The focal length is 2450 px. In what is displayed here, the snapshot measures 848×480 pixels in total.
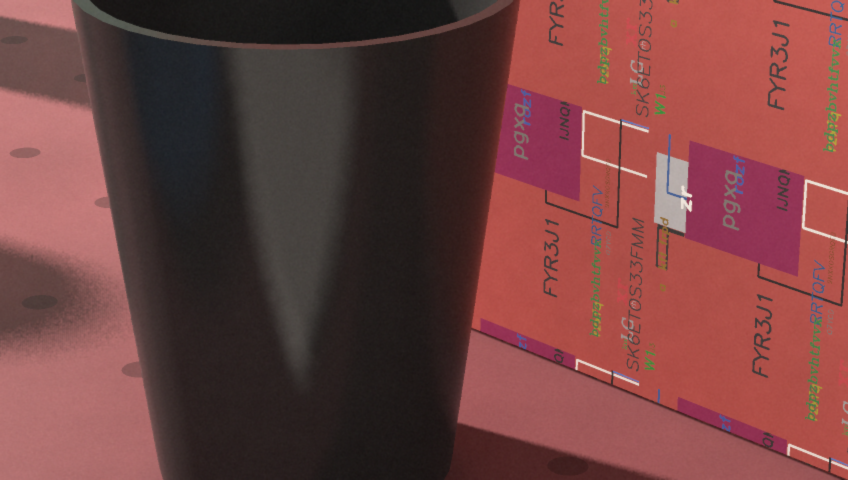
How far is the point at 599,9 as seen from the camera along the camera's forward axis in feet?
1.761

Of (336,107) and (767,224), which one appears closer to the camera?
(336,107)

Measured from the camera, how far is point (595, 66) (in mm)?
542

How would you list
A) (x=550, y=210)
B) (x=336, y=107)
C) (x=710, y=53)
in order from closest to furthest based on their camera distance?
(x=336, y=107) → (x=710, y=53) → (x=550, y=210)

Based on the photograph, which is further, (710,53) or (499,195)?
(499,195)

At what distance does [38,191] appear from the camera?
68.1 cm

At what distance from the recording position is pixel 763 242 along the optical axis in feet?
1.710

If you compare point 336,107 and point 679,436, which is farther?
point 679,436

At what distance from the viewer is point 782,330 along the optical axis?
1.720 feet

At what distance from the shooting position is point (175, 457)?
0.511 meters

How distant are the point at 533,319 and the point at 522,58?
6.4cm

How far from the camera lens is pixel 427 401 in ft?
1.650

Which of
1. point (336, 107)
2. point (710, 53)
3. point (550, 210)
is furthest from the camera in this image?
point (550, 210)

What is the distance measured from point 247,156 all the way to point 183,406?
2.53 inches

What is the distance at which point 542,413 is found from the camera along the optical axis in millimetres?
553

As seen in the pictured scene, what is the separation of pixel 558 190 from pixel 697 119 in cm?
4.8

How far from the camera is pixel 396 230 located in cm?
47.6

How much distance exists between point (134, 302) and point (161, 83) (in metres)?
0.059

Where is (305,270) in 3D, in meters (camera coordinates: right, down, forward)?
(-0.023, 0.006, 0.474)

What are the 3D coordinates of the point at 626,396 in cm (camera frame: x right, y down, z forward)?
(4.6, 3.6, 56.2)

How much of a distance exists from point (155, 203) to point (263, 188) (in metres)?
0.025

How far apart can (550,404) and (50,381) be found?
0.116m

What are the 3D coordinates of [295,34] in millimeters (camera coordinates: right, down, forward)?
(-28, -45, 538)
